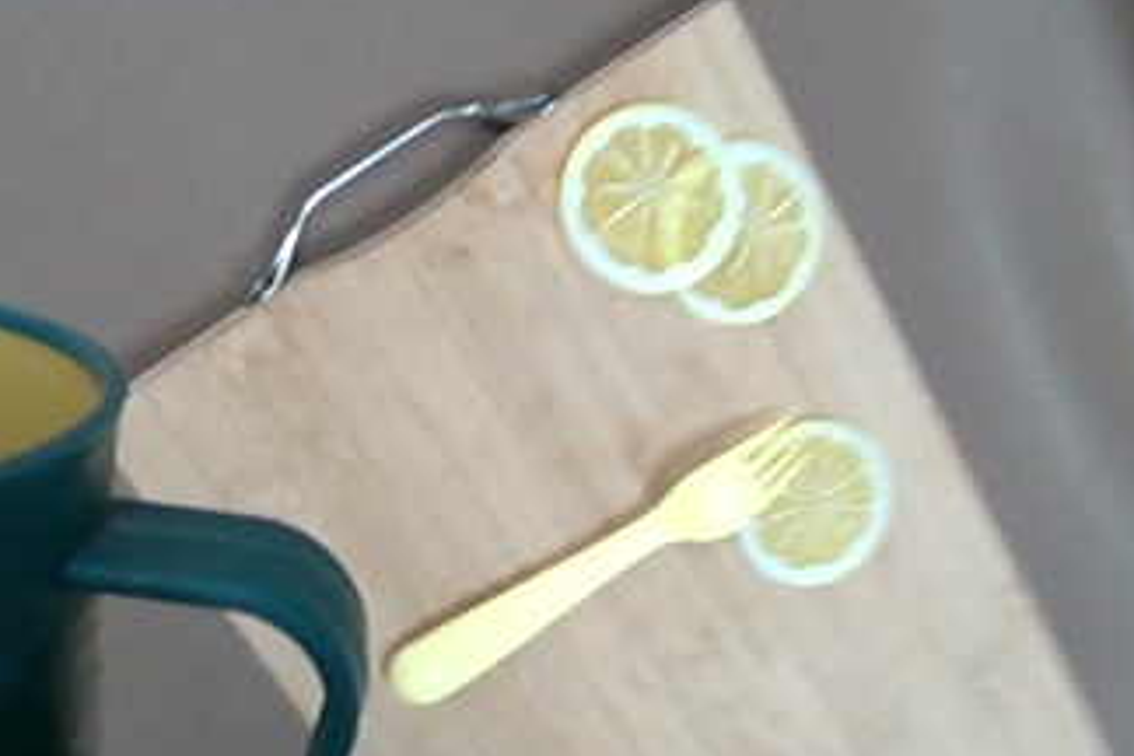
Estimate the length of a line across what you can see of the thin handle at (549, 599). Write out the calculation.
Physical span ≈ 10.3 cm
Endpoints: (395, 688), (665, 533)
Span in pixels = √((665 − 395)² + (688 − 533)²) = 311 px
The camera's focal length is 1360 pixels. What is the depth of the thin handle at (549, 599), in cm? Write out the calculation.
Depth = focal length × physical span ÷ span in pixels = 1360 × 10.3 ÷ 311 = 45.0 cm
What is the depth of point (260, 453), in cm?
42.3
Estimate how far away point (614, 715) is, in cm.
47.1
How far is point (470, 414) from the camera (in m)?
0.434
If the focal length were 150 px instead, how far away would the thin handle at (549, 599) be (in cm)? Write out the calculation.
Depth = focal length × physical span ÷ span in pixels = 150 × 10.3 ÷ 311 = 5.0 cm
